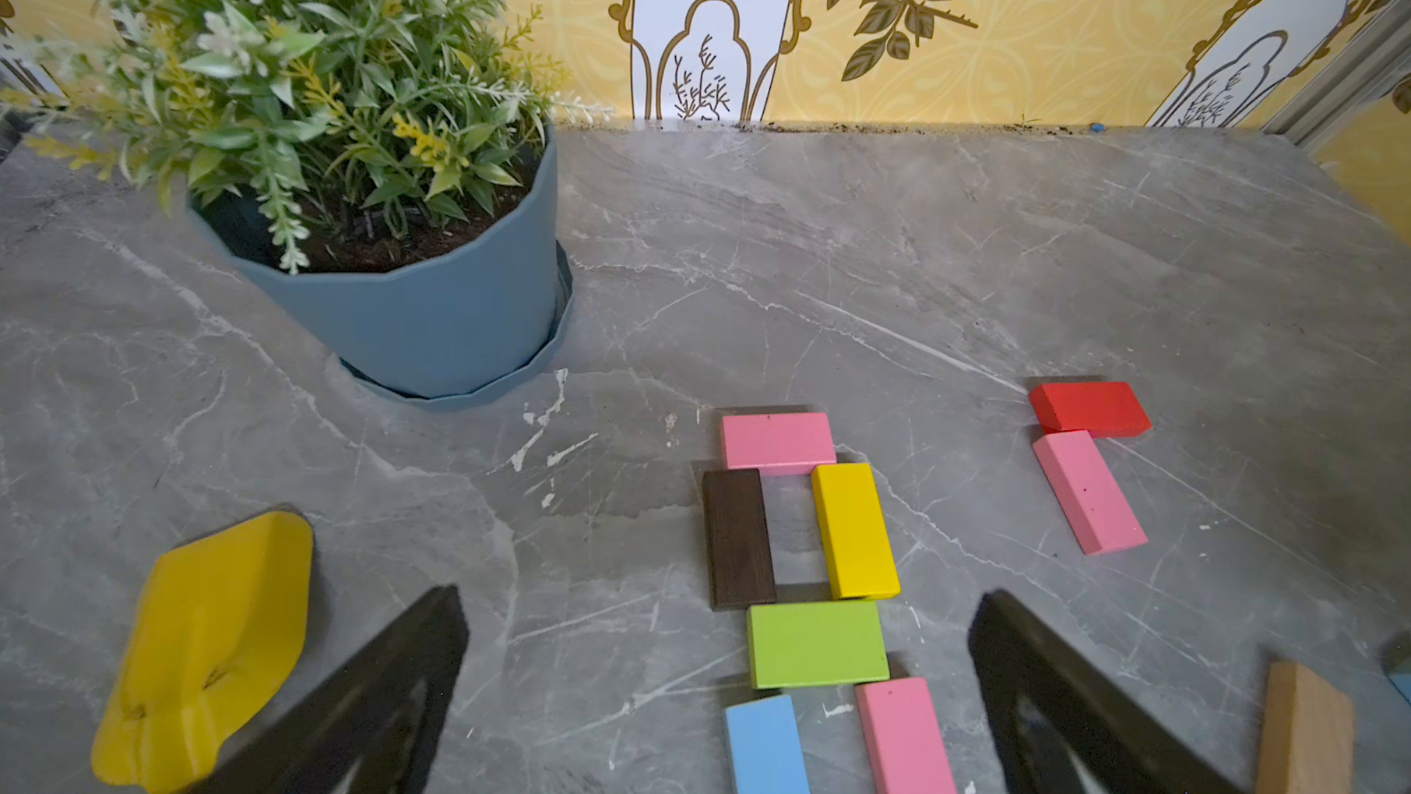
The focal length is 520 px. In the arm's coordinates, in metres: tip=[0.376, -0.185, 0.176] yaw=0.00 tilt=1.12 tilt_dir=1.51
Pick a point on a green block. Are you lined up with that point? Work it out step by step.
Green block: at (815, 643)
Spot straight below the gripper: (662, 691)
Error right in the picture ≈ 0.067 m
Error up in the picture ≈ 0.015 m
Picture right, in the arm's axes = (cos(yaw), sin(yaw)) = (cos(0.00), sin(0.00)) = (1.000, 0.000)
Picture up, in the arm's axes = (-sin(yaw), cos(yaw)) = (0.000, 1.000)
Move = error right × picture right + error up × picture up = 0.067 × (1.000, 0.000) + 0.015 × (0.000, 1.000) = (0.067, 0.015) m
New position = tip + move = (0.376, -0.185) + (0.067, 0.015) = (0.443, -0.170) m
Length of the move = √(0.067² + 0.015²) = 0.069 m
Lined up (within 0.02 m)? 0.069 ≥ 0.02, so no
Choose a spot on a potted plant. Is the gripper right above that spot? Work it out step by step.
Potted plant: at (317, 78)
Spot straight below the gripper: (662, 691)
Error right in the picture ≈ -0.119 m
Error up in the picture ≈ 0.133 m
Picture right, in the arm's axes = (cos(yaw), sin(yaw)) = (cos(0.00), sin(0.00)) = (1.000, 0.000)
Picture up, in the arm's axes = (-sin(yaw), cos(yaw)) = (0.000, 1.000)
Move = error right × picture right + error up × picture up = -0.119 × (1.000, 0.000) + 0.133 × (0.000, 1.000) = (-0.119, 0.133) m
New position = tip + move = (0.376, -0.185) + (-0.119, 0.133) = (0.257, -0.052) m
Length of the move = √((-0.119)² + 0.133²) = 0.178 m
Lined up (within 0.02 m)? 0.178 ≥ 0.02, so no
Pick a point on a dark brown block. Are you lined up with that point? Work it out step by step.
Dark brown block: at (742, 581)
Spot straight below the gripper: (662, 691)
Error right in the picture ≈ 0.035 m
Error up in the picture ≈ 0.039 m
Picture right, in the arm's axes = (cos(yaw), sin(yaw)) = (cos(0.00), sin(0.00)) = (1.000, 0.000)
Picture up, in the arm's axes = (-sin(yaw), cos(yaw)) = (0.000, 1.000)
Move = error right × picture right + error up × picture up = 0.035 × (1.000, 0.000) + 0.039 × (0.000, 1.000) = (0.035, 0.039) m
New position = tip + move = (0.376, -0.185) + (0.035, 0.039) = (0.411, -0.146) m
Length of the move = √(0.035² + 0.039²) = 0.052 m
Lined up (within 0.02 m)? 0.052 ≥ 0.02, so no
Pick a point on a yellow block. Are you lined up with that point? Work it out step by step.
Yellow block: at (852, 520)
Spot straight below the gripper: (662, 691)
Error right in the picture ≈ 0.091 m
Error up in the picture ≈ 0.066 m
Picture right, in the arm's axes = (cos(yaw), sin(yaw)) = (cos(0.00), sin(0.00)) = (1.000, 0.000)
Picture up, in the arm's axes = (-sin(yaw), cos(yaw)) = (0.000, 1.000)
Move = error right × picture right + error up × picture up = 0.091 × (1.000, 0.000) + 0.066 × (0.000, 1.000) = (0.091, 0.066) m
New position = tip + move = (0.376, -0.185) + (0.091, 0.066) = (0.467, -0.119) m
Length of the move = √(0.091² + 0.066²) = 0.112 m
Lined up (within 0.02 m)? 0.112 ≥ 0.02, so no
